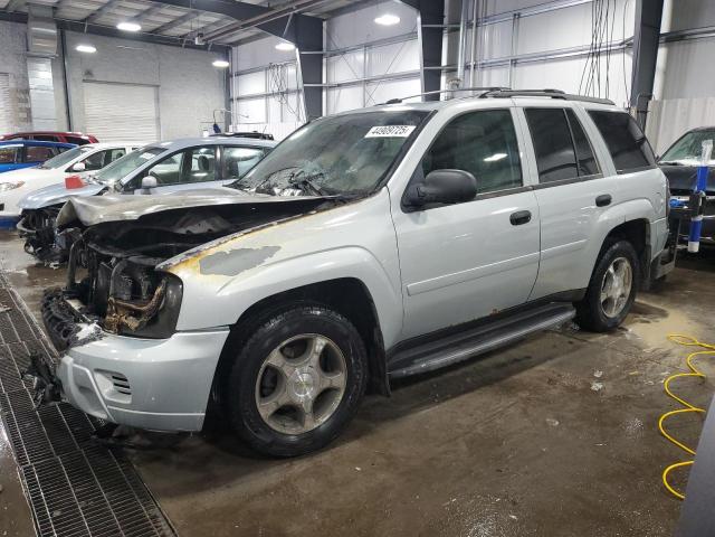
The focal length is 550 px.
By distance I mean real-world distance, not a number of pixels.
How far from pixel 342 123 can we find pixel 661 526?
2.79m

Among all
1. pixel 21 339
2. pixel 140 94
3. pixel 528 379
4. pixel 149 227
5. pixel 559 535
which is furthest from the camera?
pixel 140 94

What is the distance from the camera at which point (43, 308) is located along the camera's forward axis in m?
2.99

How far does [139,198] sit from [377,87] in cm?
1392

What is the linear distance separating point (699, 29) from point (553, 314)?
27.7 ft

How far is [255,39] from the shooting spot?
68.0ft

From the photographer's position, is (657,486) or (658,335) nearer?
(657,486)

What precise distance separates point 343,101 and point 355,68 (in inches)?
42.2

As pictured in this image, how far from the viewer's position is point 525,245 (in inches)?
133

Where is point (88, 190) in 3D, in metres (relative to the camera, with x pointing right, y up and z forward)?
(-3.66, 1.06, 7.45)

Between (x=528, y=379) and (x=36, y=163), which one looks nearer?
(x=528, y=379)

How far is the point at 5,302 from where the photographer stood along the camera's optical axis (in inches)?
216

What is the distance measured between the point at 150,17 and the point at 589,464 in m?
19.8

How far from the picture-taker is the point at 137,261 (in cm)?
256

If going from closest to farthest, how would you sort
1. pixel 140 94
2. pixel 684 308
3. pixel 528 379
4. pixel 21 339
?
pixel 528 379 → pixel 21 339 → pixel 684 308 → pixel 140 94

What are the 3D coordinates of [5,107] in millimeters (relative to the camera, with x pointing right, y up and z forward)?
(-11392, 5182, 17703)

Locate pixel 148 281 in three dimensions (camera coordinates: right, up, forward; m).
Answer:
(-0.99, -0.06, 2.59)

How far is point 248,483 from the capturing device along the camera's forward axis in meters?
2.55

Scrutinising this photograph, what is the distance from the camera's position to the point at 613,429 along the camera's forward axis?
3041 millimetres

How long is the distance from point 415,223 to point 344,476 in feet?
4.28

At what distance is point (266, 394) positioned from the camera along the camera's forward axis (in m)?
2.68

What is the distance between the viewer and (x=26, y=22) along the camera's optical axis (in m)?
18.0

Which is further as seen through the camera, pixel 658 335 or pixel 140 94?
pixel 140 94
